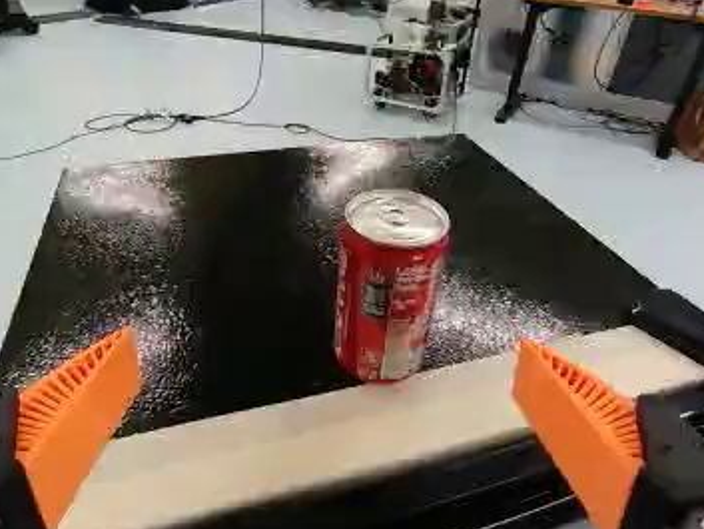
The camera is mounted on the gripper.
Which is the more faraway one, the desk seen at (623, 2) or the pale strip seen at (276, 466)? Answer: The desk.
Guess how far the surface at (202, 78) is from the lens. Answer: 3.24 meters.
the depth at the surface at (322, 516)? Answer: 0.24 meters.
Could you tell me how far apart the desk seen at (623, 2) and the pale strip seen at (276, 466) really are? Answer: 3.03 meters.
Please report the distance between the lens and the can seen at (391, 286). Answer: 0.24 meters.
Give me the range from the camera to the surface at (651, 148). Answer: 2.84 meters.
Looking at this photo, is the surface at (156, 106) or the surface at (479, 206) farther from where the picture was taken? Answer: The surface at (156, 106).
